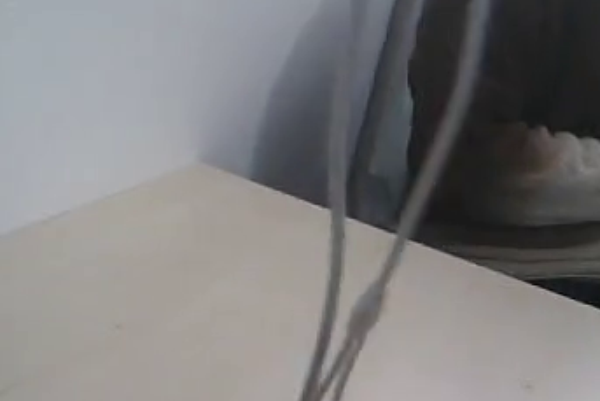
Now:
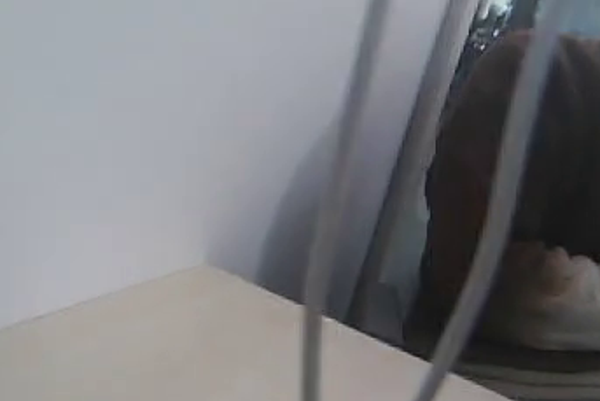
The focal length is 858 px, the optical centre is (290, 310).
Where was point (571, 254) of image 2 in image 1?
[552, 131]
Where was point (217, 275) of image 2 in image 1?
[211, 174]
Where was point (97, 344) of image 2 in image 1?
[102, 243]
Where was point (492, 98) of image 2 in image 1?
out of view
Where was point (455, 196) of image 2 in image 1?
[439, 82]
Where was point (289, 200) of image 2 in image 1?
[276, 96]
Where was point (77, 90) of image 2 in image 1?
out of view
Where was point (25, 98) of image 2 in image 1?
[12, 5]
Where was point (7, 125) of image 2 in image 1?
out of view
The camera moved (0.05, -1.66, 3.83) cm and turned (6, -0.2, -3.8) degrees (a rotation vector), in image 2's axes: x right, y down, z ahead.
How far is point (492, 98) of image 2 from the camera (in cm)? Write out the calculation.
In image 1: out of view, so can't triangulate
Depth: about 97.2 cm
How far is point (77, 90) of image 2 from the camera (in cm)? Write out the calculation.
In image 1: out of view, so can't triangulate
Depth: about 63.1 cm
